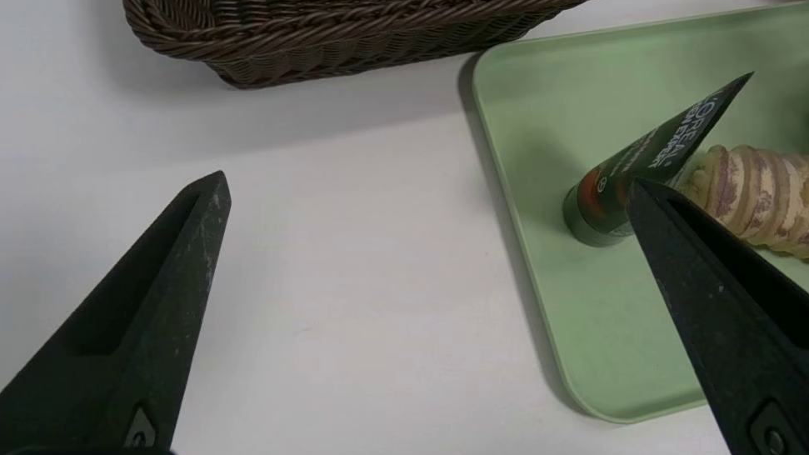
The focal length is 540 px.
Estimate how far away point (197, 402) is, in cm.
31.0
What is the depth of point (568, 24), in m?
0.42
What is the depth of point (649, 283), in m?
0.35
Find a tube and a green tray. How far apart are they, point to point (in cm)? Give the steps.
Tube: at (651, 162), depth ~ 26.9 cm
Green tray: at (603, 355), depth ~ 33.1 cm
Difference across the image ~ 11.4 cm
Depth difference = 33.1 - 26.9 = 6.2 cm
Straight-line distance = sqrt(difference across the image**2 + depth difference**2) = sqrt(11.4**2 + 6.2**2) = 13.0 cm
